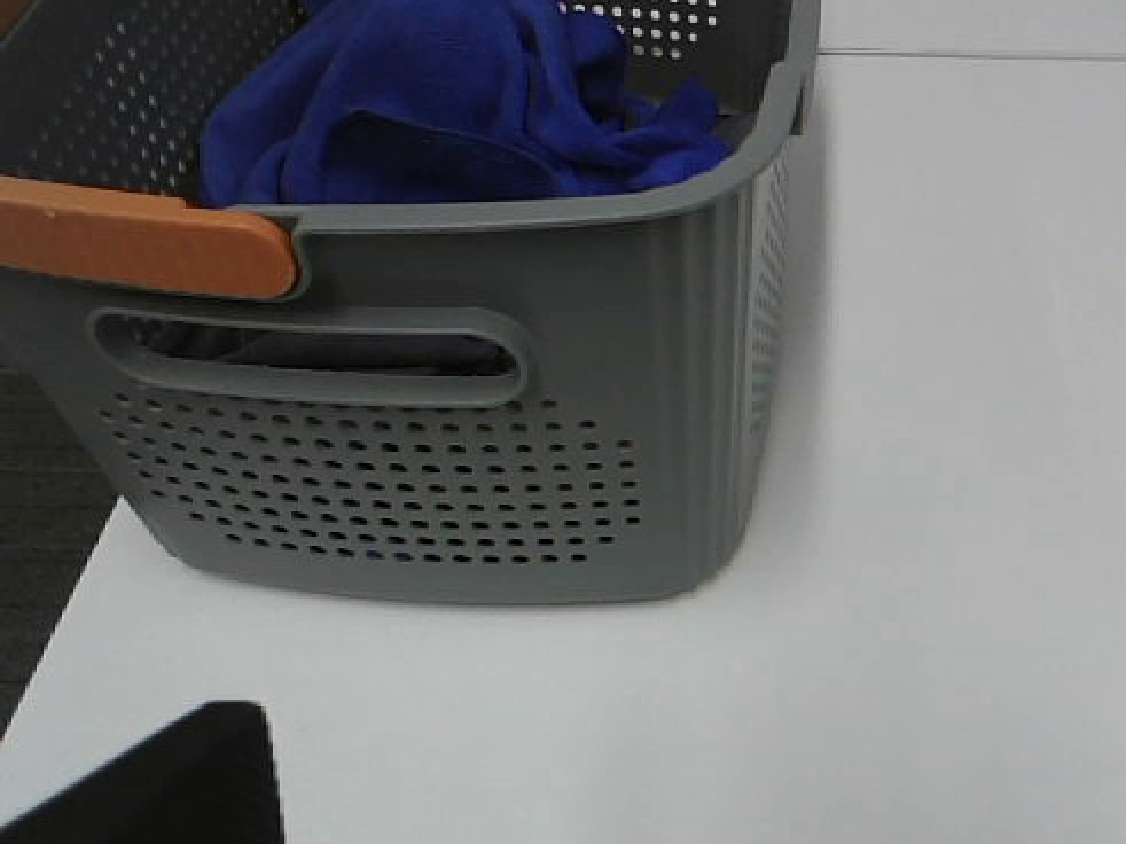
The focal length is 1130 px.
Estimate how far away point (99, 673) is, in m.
0.41
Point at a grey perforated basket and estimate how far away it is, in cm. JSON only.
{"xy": [462, 471], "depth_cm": 35.9}
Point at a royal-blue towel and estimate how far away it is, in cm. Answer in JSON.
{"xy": [448, 90], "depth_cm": 48.6}
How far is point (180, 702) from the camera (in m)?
0.40
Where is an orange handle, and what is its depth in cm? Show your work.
Position in the image: (138, 237)
Opposite edges: (141, 286), (153, 195)
Apparent span = sqrt((153 - 141)**2 + (286 - 195)**2) = 92 px
Real span ~ 2.4 cm
Depth = focal length * real span / apparent span = 1130 * 2.4 / 92 = 29.5 cm
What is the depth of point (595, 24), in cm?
50.7
